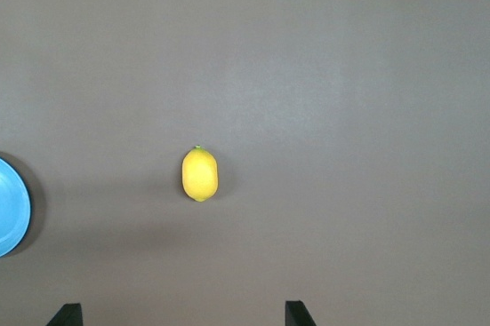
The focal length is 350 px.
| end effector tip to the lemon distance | 39.4 centimeters |
